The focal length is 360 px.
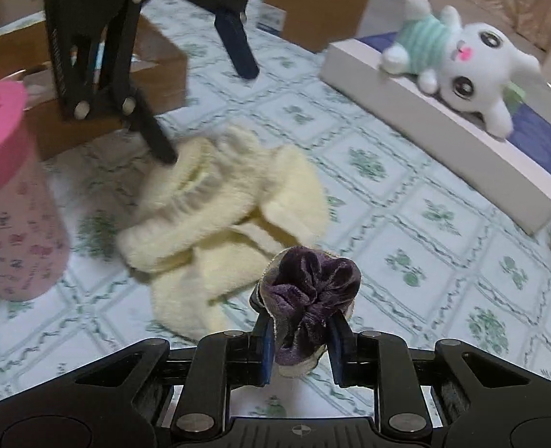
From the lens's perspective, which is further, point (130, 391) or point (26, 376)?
point (26, 376)

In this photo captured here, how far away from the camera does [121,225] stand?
0.918ft

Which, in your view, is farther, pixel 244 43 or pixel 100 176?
pixel 100 176

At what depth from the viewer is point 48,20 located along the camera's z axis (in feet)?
0.43

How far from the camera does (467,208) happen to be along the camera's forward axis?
362mm

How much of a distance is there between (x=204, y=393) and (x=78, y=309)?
0.21m

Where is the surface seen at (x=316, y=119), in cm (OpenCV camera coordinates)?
(4.7, -12.2, 41.0)

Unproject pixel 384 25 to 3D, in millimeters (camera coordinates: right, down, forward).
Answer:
(233, -440, 686)

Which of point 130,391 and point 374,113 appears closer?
point 130,391

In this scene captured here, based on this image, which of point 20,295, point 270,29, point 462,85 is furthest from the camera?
point 270,29

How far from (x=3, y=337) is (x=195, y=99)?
315 mm

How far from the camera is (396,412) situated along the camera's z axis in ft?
0.19

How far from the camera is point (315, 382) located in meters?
0.23

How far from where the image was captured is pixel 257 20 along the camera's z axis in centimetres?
57.1

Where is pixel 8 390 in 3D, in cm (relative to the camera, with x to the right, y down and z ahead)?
(-18.4, 11.0, 17.6)

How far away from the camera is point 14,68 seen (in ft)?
1.20

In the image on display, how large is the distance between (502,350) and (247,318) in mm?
224

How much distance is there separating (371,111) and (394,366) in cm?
41.7

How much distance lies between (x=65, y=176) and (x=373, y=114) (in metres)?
0.37

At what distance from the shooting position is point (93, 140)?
0.33m

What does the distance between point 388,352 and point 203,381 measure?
4.5 cm

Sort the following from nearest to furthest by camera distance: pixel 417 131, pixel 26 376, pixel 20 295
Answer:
pixel 26 376 < pixel 20 295 < pixel 417 131

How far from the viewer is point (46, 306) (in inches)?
8.76
